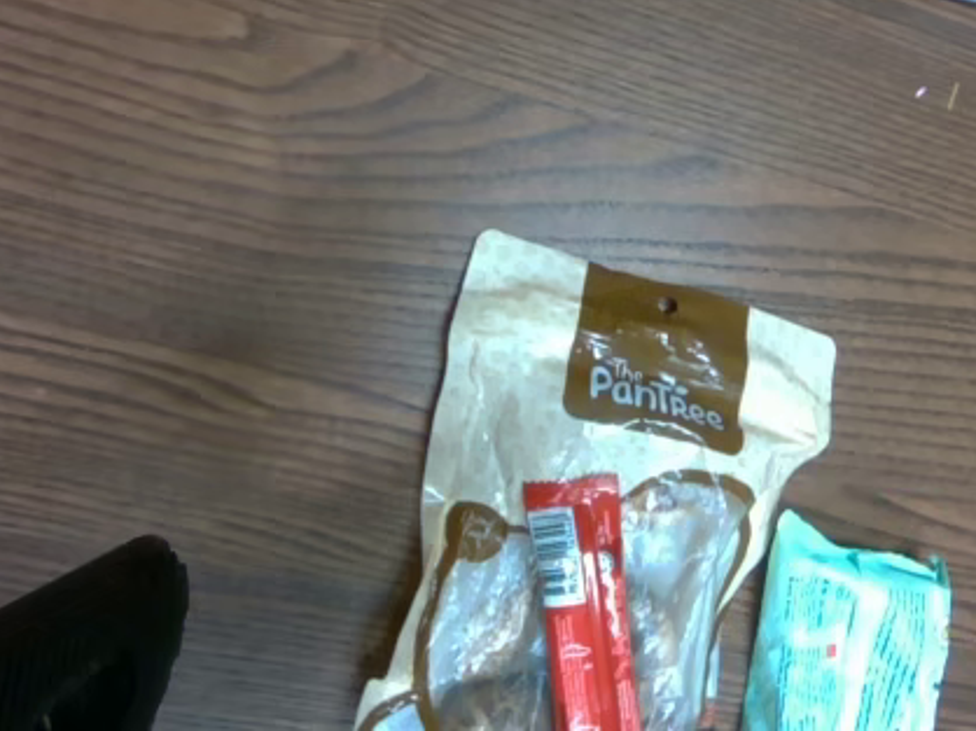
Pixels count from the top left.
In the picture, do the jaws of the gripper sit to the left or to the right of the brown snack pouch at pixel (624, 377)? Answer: Left.
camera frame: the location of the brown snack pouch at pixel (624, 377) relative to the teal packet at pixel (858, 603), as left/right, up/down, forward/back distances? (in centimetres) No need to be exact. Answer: 9 centimeters to the left / 9 centimeters up / 1 centimeter back.
